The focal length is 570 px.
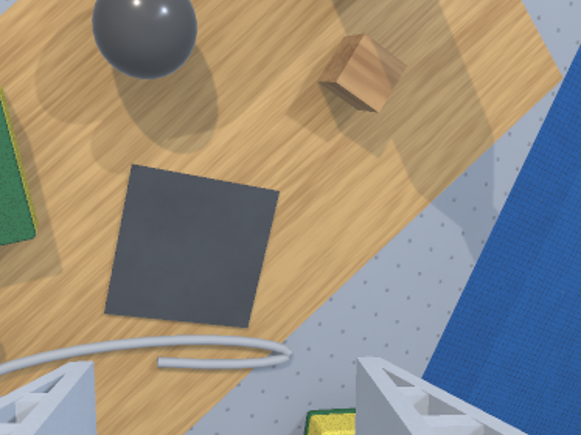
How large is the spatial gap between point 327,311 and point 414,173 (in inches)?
4.69

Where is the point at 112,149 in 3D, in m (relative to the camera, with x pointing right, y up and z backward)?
(-0.109, 0.042, -0.346)

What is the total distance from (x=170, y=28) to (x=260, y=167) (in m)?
0.12

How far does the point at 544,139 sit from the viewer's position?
4.916 feet

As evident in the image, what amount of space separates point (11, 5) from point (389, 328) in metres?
0.34

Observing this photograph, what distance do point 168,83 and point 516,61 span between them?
25.5 centimetres

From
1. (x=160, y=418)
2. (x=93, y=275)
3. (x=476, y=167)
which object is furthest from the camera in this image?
(x=476, y=167)

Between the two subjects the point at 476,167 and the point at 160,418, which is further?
the point at 476,167

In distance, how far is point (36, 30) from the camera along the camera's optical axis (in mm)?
316

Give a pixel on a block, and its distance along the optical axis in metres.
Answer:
[362, 73], 0.358 metres

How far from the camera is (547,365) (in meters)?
1.69

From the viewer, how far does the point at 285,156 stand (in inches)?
15.16

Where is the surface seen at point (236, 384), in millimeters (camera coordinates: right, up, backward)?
(-39, -121, -413)

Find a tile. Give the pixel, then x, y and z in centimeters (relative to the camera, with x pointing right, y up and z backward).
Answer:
(190,247), at (-6.6, -2.0, -37.4)

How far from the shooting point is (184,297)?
381mm

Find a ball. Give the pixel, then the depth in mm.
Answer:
(145, 25), 283 mm

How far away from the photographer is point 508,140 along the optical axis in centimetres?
44.4

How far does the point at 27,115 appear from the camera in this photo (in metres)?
0.33

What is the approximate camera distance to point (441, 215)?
43.9 centimetres
